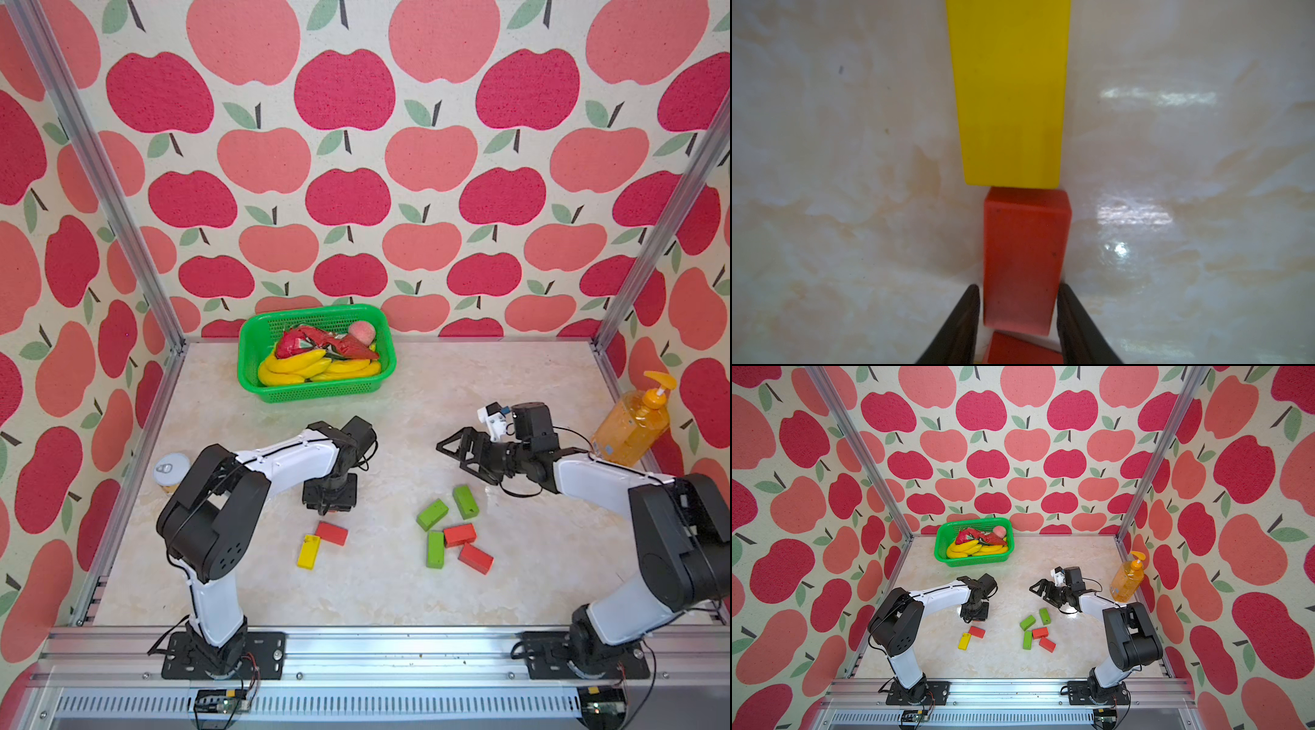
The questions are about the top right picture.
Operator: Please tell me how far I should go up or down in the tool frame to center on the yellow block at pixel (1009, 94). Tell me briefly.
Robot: 8.2 centimetres up.
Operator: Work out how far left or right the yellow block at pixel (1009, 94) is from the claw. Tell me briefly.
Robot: From here, 0.3 centimetres to the left.
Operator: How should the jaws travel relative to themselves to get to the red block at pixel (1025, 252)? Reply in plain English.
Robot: Estimate: 0.2 centimetres to the right, 3.3 centimetres up and 0.8 centimetres back.
